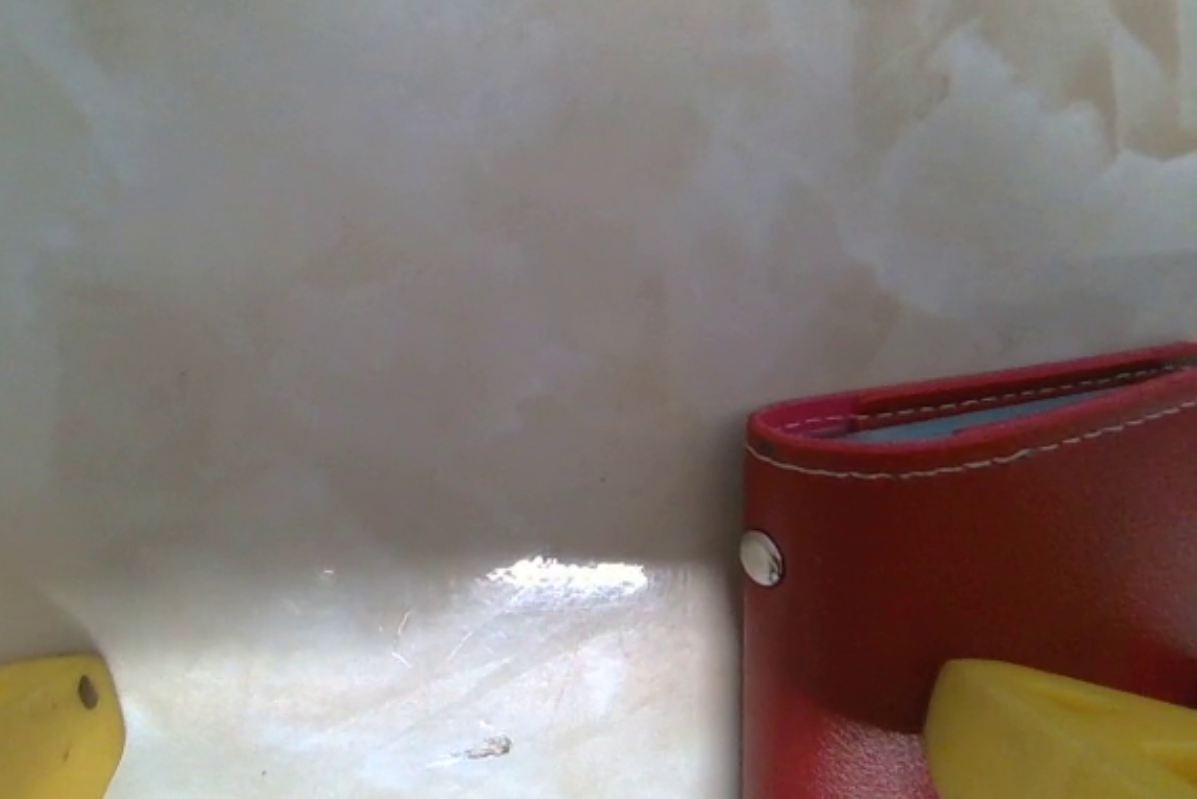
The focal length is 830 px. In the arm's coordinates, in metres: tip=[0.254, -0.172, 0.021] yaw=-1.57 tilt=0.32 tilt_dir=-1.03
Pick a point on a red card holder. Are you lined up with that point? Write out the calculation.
Red card holder: at (1026, 540)
Going straight down, the gripper lands at: (497, 645)
Offset right in the image: about 0.055 m
Offset up in the image: about 0.018 m
Image right, in the arm's axes = (cos(yaw), sin(yaw)) = (cos(-1.57), sin(-1.57)) = (0.001, -1.000)
Image up, in the arm's axes = (-sin(yaw), cos(yaw)) = (1.000, 0.001)
Move = offset right * image right + offset up * image up = 0.055 * (0.001, -1.000) + 0.018 * (1.000, 0.001) = (0.018, -0.055) m
Target = tip + move = (0.254, -0.172) + (0.018, -0.055) = (0.272, -0.227) m
Distance to move = sqrt(0.018^2 + (-0.055)^2) = 0.058 m
Lined up (within 0.02 m)? 0.058 >= 0.02, so no
